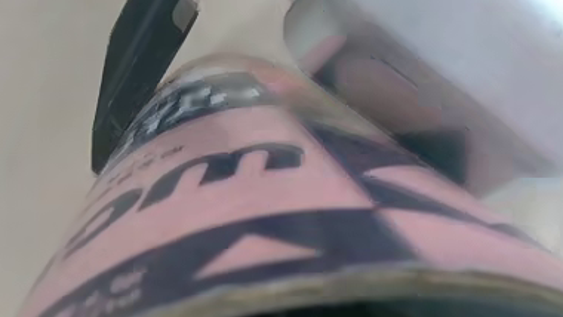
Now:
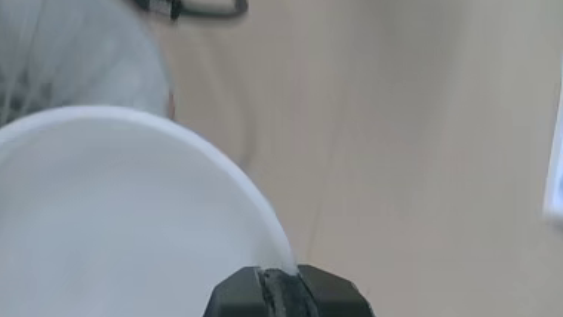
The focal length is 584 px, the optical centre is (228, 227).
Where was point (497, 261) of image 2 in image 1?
out of view
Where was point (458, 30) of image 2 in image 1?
out of view
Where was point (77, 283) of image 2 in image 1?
out of view
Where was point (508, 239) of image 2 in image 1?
out of view
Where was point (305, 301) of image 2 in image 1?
on the gripper
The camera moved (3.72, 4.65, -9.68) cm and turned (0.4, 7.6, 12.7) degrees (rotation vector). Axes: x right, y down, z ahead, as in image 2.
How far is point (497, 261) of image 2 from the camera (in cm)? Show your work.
In image 1: out of view, so can't triangulate
Estimated depth ≈ 41.1 cm
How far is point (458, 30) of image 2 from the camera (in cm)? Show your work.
In image 1: out of view, so can't triangulate
Estimated depth ≈ 41.6 cm
